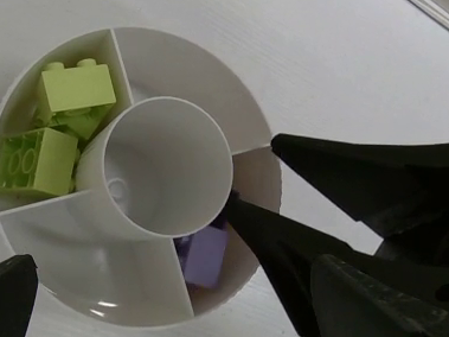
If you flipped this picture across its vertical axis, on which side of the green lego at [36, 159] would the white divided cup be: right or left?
left
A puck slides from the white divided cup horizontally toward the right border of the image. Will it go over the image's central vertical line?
yes
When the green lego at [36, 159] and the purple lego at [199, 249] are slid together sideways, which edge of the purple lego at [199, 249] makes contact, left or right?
left
